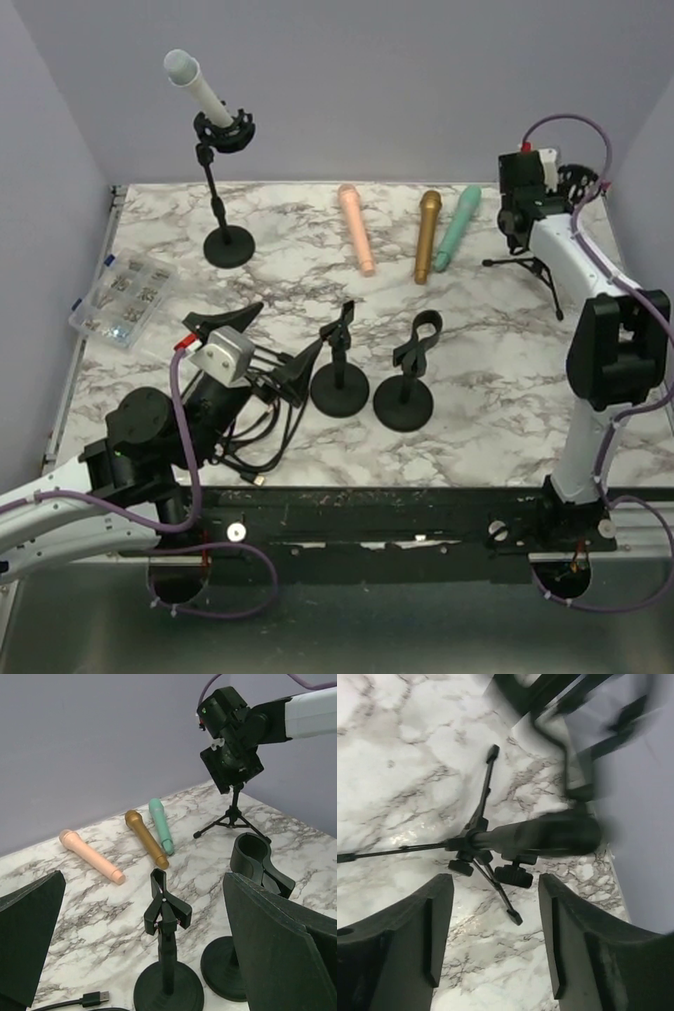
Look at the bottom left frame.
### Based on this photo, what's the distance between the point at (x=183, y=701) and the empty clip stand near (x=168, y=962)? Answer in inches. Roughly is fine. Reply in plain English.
The distance separating the point at (x=183, y=701) and the empty clip stand near (x=168, y=962) is roughly 29 inches.

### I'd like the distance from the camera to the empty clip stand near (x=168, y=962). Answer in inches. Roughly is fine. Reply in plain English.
The empty clip stand near (x=168, y=962) is at a depth of 14 inches.

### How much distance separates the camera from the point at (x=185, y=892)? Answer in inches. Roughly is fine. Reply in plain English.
From the lens, the point at (x=185, y=892) is about 24 inches away.

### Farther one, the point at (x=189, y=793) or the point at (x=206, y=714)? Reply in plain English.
In this photo, of the point at (x=189, y=793) and the point at (x=206, y=714), the more distant one is the point at (x=189, y=793).

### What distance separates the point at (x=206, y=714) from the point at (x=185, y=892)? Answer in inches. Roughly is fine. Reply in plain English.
The 3D distance between the point at (x=206, y=714) and the point at (x=185, y=892) comes to 14 inches.

